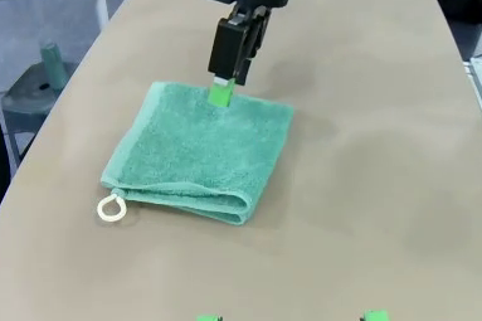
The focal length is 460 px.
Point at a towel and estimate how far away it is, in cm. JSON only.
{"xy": [194, 156], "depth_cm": 51.2}
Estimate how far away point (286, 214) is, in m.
0.476
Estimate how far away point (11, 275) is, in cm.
40.4
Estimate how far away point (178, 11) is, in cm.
71.7
